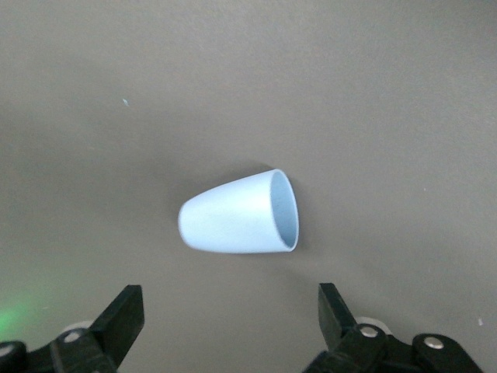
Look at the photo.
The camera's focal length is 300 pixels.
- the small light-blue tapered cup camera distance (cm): 26.2
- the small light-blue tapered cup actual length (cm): 12.1
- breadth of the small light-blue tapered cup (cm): 6.9
